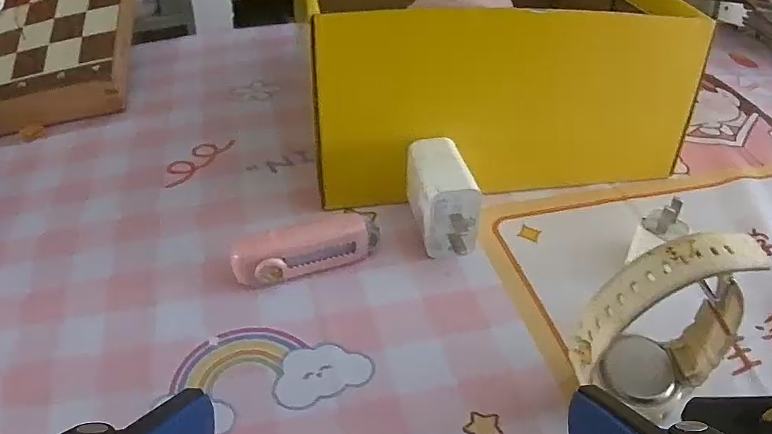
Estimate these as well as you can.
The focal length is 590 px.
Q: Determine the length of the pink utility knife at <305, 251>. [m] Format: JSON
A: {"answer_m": 0.075}
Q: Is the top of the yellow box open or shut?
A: The top of the yellow box is open.
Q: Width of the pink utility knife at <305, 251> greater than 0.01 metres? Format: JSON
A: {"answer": true}
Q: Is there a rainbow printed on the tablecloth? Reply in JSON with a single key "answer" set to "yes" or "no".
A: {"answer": "yes"}
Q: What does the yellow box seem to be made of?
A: Cardboard
